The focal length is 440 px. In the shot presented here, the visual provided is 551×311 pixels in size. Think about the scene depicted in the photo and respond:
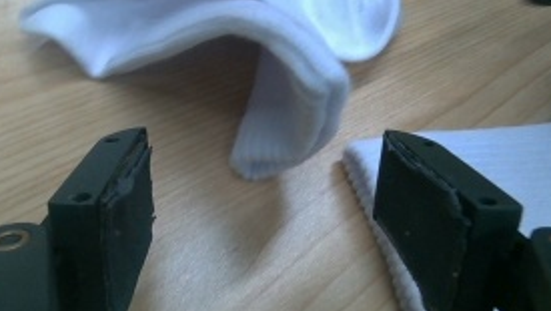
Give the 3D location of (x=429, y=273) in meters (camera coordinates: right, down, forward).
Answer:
(0.031, 0.024, 0.090)

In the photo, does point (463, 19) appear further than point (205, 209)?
Yes

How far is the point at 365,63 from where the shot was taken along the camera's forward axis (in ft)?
0.605

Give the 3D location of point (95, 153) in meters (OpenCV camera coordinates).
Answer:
(-0.038, 0.000, 0.089)

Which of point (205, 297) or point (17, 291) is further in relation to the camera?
point (205, 297)

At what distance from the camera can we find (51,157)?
13.3 cm

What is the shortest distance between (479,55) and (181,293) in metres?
0.165

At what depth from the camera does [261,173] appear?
0.144 metres

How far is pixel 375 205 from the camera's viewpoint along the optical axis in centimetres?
11.6

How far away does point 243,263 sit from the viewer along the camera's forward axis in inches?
5.03

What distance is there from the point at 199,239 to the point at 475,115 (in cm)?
12.2

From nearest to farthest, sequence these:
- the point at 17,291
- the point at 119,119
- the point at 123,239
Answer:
the point at 17,291, the point at 123,239, the point at 119,119

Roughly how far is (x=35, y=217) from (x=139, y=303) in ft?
0.134

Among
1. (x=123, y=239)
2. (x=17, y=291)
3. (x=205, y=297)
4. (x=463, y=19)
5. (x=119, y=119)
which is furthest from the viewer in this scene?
(x=463, y=19)

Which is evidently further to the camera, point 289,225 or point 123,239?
point 289,225

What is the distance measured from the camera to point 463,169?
90mm

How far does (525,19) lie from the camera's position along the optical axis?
22.4 cm

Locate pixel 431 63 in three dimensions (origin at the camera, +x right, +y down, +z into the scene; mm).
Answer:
(66, -39, 193)

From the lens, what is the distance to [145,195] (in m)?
0.095

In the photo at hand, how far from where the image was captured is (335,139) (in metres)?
0.160

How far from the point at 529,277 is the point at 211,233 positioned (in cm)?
8.4

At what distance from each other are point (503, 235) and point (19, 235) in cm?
8.4

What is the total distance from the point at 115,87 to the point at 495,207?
127 mm
